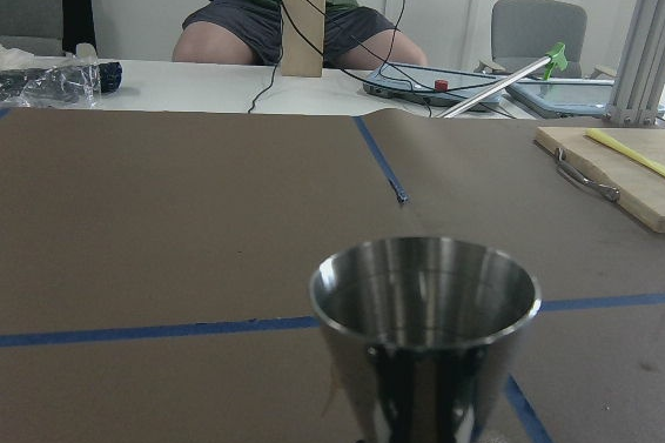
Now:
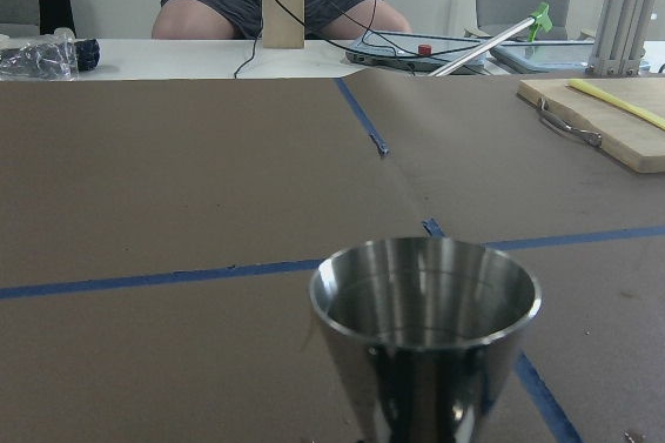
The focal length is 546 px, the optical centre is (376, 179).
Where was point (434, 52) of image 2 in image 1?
[450, 88]
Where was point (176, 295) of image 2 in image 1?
[198, 349]
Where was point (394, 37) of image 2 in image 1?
[410, 70]
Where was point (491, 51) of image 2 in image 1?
[507, 88]
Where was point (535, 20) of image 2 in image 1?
[551, 59]
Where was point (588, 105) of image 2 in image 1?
[605, 157]
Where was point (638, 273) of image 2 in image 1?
[657, 343]
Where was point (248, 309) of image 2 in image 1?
[268, 367]
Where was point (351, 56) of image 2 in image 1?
[368, 88]
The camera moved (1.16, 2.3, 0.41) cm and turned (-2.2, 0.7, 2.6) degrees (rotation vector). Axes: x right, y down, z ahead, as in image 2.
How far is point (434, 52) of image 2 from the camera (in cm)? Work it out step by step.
Same point in image 1: (450, 88)
Lens distortion: small
With the camera's turn undone = (450, 88) rotated by (2.2, -0.7, -2.6) degrees = (439, 63)
Parallax in y = 63 - 52 = 11 px
Pixels from centre = 63 - 179 = -116 px
Depth = (focal length × move down - pixels from centre × move ahead) / parallax = (546 × 2.3 - (-116) × 0.41) / 11 = (1255.8 - (-47.56)) / 11 = 1303.36 / 11 = 118.5 cm
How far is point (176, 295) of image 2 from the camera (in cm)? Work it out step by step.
Same point in image 1: (198, 349)
Lens distortion: small
With the camera's turn undone = (198, 349) rotated by (2.2, -0.7, -2.6) degrees = (200, 335)
Parallax in y = 335 - 295 = 40 px
Pixels from centre = 335 - 179 = 156 px
Depth = (focal length × move down - pixels from centre × move ahead) / parallax = (546 × 2.3 - 156 × 0.41) / 40 = (1255.8 - 63.96) / 40 = 1191.84 / 40 = 29.8 cm
